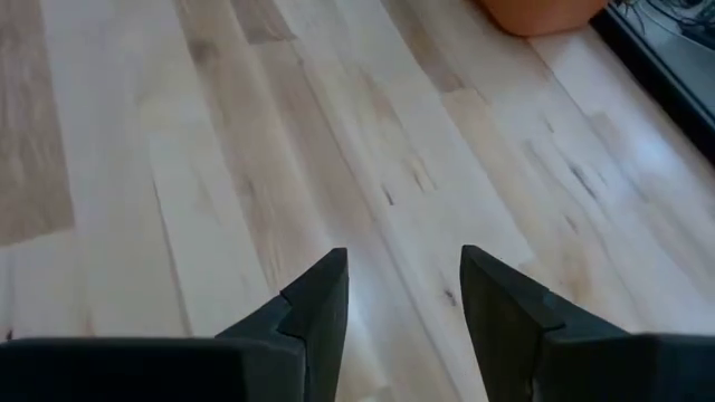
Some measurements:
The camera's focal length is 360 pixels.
Question: Let me know the depth of the spot at 47,94.
Answer: Roughly 234 millimetres

Question: What is the true 3D distance from the spot at 47,94 to the spot at 131,238?
Answer: Roughly 121 millimetres

Question: How much distance separates the camera from the spot at 131,238?
Answer: Roughly 206 millimetres

Question: Work out how far the spot at 639,98 is from the camera's viewpoint.
Answer: Roughly 351 millimetres

